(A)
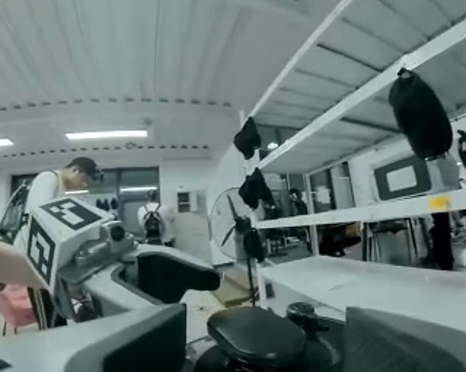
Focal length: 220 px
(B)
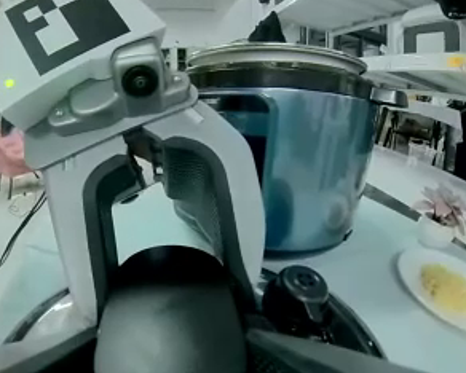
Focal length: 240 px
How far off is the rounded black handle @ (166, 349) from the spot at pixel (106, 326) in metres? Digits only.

0.03

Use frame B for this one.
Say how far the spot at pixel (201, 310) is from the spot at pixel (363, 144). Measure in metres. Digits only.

0.22

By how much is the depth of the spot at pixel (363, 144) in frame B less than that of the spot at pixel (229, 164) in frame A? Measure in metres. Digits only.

5.13

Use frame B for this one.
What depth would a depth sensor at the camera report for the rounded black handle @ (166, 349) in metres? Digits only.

0.07

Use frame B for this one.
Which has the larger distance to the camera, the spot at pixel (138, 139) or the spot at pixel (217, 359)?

spot at pixel (138, 139)

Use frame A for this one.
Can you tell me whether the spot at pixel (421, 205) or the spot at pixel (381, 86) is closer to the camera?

spot at pixel (421, 205)

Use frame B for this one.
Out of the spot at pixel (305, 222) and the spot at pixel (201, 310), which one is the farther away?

spot at pixel (305, 222)

